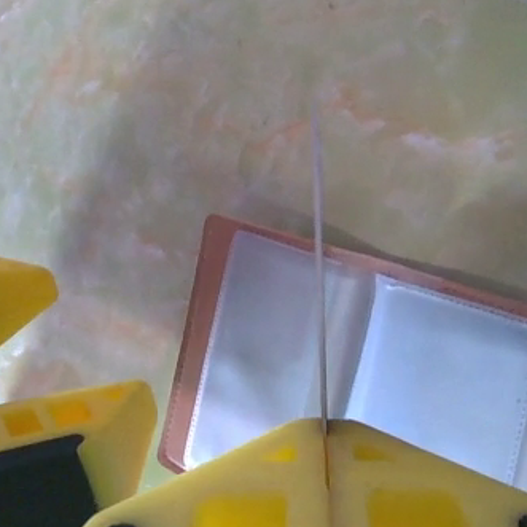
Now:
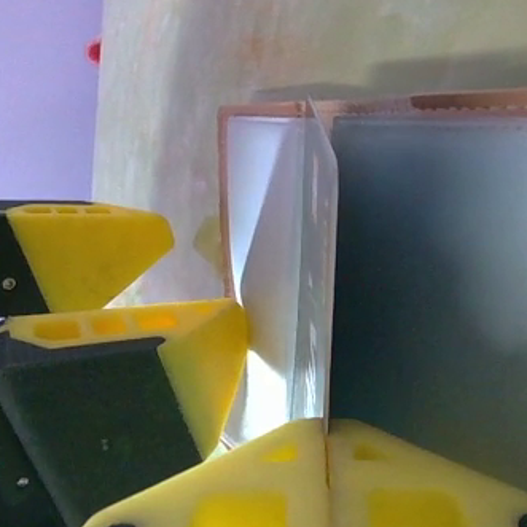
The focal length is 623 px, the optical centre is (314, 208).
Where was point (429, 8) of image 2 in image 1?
[425, 218]
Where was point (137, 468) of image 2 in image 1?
hidden
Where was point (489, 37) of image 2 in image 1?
[467, 251]
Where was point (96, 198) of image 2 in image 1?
out of view
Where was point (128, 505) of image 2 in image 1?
on the gripper
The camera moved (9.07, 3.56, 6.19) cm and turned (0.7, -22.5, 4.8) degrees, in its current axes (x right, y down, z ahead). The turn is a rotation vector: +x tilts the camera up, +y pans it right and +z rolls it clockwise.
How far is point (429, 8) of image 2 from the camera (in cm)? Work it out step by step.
In image 1: (425, 218)
Lens distortion: small
Corrected for the turn = (425, 218) rotated by (-0.7, 22.5, -4.8) degrees = (713, 206)
Parallax in x = 713 − 429 = 284 px
Pixels from centre = 713 − 314 = 399 px
Depth = (focal length × move right − pixels from centre × move ahead) ÷ parallax = (623 × 9.07 − 399 × 6.19) ÷ 284 = (5650.61 − 2469.81) ÷ 284 = 3180.8 ÷ 284 = 11.2 cm
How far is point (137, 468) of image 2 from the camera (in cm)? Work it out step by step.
In image 1: hidden, so can't triangulate
Depth ≈ 14.6 cm
